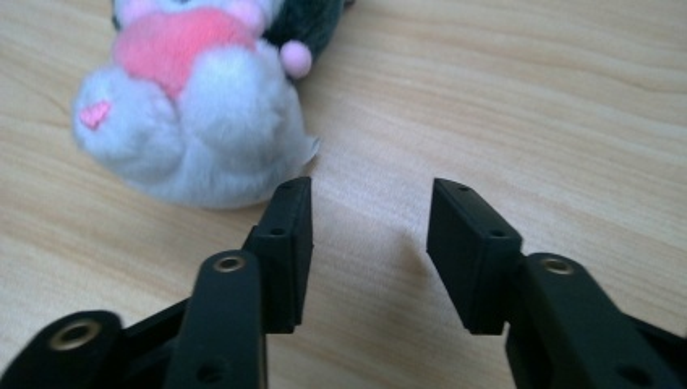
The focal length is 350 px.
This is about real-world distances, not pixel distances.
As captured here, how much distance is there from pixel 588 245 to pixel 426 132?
0.069 m

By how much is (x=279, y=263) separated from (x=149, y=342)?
0.026 meters

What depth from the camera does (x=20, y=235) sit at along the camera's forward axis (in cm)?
11.0

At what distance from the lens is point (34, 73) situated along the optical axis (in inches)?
5.29

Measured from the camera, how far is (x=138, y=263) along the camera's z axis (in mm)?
109

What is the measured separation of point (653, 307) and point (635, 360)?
0.094 meters

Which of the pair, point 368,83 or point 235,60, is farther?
point 368,83

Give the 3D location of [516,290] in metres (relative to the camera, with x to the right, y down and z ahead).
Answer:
(0.034, 0.019, 0.069)

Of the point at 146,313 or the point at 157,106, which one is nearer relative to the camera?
the point at 157,106

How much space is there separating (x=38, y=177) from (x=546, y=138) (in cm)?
18.5

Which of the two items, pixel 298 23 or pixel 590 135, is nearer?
pixel 298 23

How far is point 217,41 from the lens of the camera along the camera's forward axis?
0.081 m

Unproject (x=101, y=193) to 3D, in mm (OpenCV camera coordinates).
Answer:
(-81, 0, 117)

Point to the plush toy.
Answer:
(200, 106)

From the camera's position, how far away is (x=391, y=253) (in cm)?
11.6

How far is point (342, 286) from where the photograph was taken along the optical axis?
11.1 cm

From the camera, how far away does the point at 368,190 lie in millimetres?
124

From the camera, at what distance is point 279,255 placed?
0.069m
